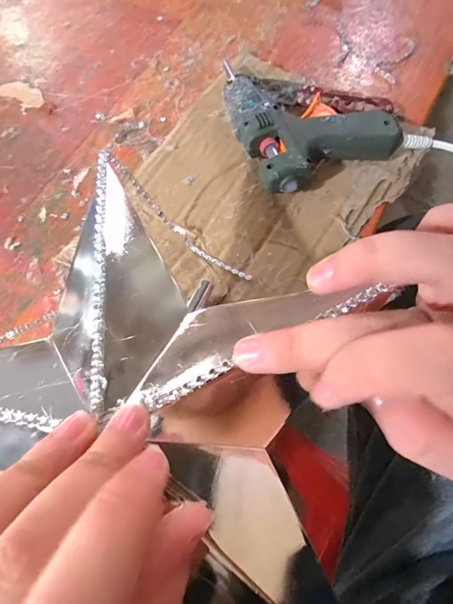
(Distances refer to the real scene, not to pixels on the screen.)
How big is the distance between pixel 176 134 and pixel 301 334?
23.5cm

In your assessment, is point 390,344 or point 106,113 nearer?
point 390,344

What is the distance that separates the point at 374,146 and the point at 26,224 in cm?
27.7

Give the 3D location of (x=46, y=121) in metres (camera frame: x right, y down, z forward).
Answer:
(-0.161, -0.161, 0.301)

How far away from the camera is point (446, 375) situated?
8.9cm

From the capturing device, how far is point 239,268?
0.795 ft

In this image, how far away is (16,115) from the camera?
0.304 m

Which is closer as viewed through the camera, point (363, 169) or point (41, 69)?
point (363, 169)

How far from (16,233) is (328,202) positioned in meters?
0.246

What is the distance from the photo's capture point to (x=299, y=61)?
31.1 centimetres

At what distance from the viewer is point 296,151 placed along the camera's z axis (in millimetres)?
238

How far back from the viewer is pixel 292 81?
294 mm

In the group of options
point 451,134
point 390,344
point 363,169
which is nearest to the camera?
point 390,344

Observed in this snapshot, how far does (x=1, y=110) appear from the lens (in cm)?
30.8

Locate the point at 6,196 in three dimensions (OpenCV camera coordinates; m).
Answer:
(-0.183, -0.087, 0.280)

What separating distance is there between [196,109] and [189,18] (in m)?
0.122

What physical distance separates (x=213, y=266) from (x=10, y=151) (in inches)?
8.47

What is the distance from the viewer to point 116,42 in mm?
329

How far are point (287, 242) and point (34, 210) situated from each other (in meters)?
0.205

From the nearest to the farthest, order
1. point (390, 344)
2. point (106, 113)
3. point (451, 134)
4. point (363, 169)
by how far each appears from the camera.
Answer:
point (390, 344), point (363, 169), point (106, 113), point (451, 134)

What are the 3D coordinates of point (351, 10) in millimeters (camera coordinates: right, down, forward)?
(119, -276, 320)

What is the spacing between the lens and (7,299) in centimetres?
25.1
